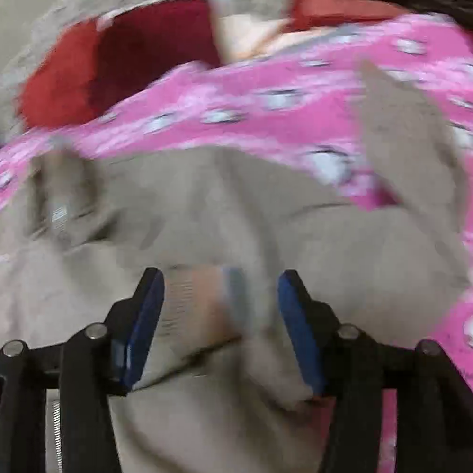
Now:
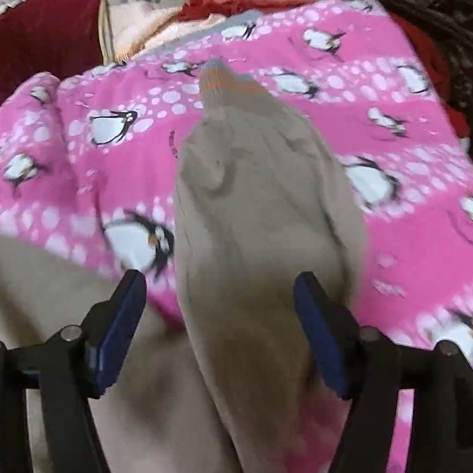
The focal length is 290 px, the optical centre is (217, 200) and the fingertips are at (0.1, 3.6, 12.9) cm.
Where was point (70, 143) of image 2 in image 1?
[245, 108]
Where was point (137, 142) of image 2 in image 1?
[305, 107]
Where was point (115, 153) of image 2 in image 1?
[289, 114]
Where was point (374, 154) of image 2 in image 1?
[460, 121]
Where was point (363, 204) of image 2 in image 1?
[461, 148]
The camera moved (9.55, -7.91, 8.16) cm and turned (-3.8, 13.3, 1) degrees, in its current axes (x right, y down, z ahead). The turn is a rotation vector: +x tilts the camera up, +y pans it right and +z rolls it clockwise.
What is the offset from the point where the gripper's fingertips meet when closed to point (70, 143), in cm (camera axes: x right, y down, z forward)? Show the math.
Match in image 1: (245, 108)
Lens distortion: too large to triangulate
Depth ≈ 25.5 cm
Right of the camera ≈ -14.4 cm
Down from the camera ≈ -5.6 cm
From the fingertips = (right, down, depth) − fingertips = (-14.4, -5.6, 25.5) − (0.1, 3.6, 12.9) = (-14.5, -9.2, 12.6) cm
Is that point where the fingertips would close? no
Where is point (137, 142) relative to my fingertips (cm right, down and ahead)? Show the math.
Match in image 1: (305, 107)
Lens distortion: too large to triangulate
Depth ≈ 23.7 cm
Right of the camera ≈ -6.8 cm
Down from the camera ≈ -4.9 cm
From the fingertips = (right, down, depth) − fingertips = (-6.8, -4.9, 23.7) − (0.1, 3.6, 12.9) = (-6.9, -8.5, 10.8) cm
Is that point where the fingertips would close? no
